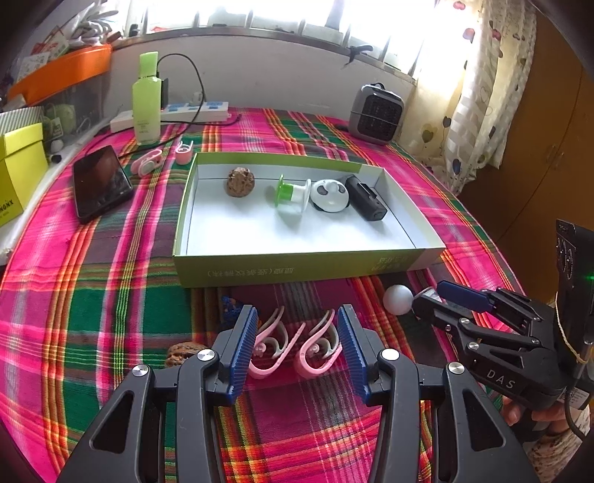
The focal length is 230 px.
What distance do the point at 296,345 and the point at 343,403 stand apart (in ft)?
0.168

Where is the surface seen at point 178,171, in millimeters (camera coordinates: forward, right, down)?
(236, -141, -96)

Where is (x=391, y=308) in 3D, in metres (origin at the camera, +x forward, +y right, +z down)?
(0.168, 0.076, 0.045)

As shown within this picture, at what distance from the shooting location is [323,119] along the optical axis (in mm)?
510

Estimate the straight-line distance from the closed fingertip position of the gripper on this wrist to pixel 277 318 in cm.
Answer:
1.4

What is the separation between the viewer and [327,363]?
0.123m

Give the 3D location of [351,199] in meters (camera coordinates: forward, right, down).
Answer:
(0.258, 0.065, -0.062)

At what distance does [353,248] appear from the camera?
0.214m

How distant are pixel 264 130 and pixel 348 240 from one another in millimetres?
278

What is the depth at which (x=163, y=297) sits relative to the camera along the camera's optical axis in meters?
0.142

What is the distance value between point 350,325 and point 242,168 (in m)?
0.183

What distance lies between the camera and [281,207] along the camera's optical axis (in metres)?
0.229

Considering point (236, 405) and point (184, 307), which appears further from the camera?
point (184, 307)

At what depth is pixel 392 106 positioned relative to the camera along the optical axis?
39.1cm

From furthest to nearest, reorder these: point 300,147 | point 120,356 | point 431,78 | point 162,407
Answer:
point 431,78 → point 300,147 → point 120,356 → point 162,407

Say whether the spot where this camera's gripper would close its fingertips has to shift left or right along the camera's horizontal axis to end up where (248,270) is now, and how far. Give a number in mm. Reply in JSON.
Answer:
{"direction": "left", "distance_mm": 32}

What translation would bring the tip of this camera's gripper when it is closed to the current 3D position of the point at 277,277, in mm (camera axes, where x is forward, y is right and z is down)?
(31, -14, -17)

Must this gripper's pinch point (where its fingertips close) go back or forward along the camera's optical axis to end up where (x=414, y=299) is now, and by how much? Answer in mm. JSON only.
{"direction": "forward", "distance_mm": 30}

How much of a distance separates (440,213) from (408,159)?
0.221m

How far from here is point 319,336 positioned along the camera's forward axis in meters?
0.134

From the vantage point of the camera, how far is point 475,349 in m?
0.091

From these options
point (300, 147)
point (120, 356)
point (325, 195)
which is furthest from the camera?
point (300, 147)

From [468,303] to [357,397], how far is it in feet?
0.410

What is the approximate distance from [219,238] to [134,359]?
0.390 ft

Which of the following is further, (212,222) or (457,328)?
(212,222)

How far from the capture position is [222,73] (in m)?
0.433

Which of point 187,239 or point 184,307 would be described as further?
point 187,239
